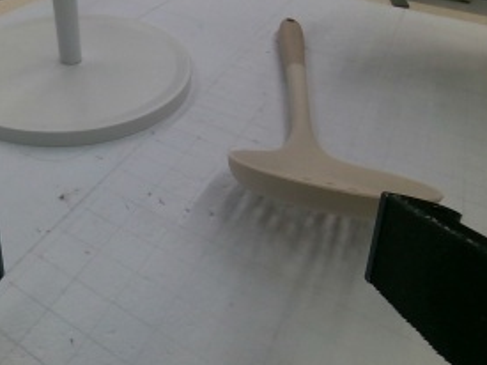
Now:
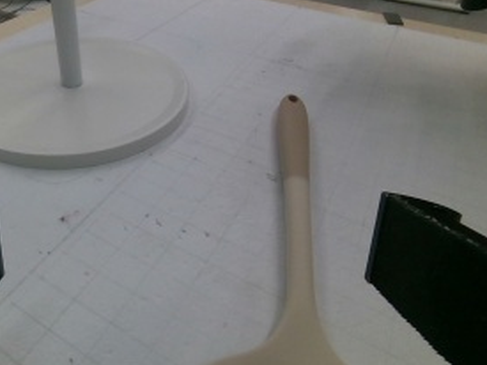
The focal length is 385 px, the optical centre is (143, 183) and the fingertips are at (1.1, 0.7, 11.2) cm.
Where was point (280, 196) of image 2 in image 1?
[286, 176]
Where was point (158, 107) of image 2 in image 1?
[160, 85]
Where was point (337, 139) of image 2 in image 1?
[344, 119]
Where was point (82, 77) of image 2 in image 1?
[81, 54]
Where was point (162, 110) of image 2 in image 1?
[164, 88]
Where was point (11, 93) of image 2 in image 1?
[8, 69]
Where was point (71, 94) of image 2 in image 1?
[70, 71]
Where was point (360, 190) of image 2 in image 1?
[369, 170]
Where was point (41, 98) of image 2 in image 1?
[39, 75]
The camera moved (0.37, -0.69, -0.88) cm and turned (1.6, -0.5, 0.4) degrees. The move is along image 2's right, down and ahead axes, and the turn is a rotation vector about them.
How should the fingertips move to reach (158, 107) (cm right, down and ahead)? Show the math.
Match in image 1: (160, 85)
Lens distortion: small
Without the rotation = (160, 85) rotated by (-1.6, 0.5, -0.4) degrees = (163, 96)
Shift in y = 96 − 107 = -11 px
Pixels from centre = 96 − 183 = -87 px
Depth = (focal length × move down − pixels from centre × move ahead) / shift = (385 × (-0.69) − (-87) × (-0.88)) / (-11) = (-265.65 − 76.56) / (-11) = -342.21 / (-11) = 31.1 cm
Right of the camera = (x − centre x) × depth / focal length = (158 − 143) × 31.1 / 385 = 1.2 cm
Down from the camera = (y − centre y) × depth / focal length = (107 − 183) × 31.1 / 385 = -6.1 cm
From the fingertips = (right, down, depth) − fingertips = (1.2, -6.1, 31.1) − (1.1, 0.7, 11.2) = (0.1, -6.8, 19.9) cm
Between the fingers? no
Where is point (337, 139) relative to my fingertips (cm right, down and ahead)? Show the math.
Match in image 1: (344, 119)
Lens distortion: small, but there's too little parallax to triangulate reliably
Estimated depth ≈ 31.0 cm
Right of the camera = (x − centre x) × depth / focal length = (337 − 143) × 31.0 / 385 = 15.6 cm
Down from the camera = (y − centre y) × depth / focal length = (139 − 183) × 31.0 / 385 = -3.5 cm
From the fingertips = (right, down, depth) − fingertips = (15.6, -3.5, 31.0) − (1.1, 0.7, 11.2) = (14.5, -4.2, 19.8) cm
Between the fingers? no
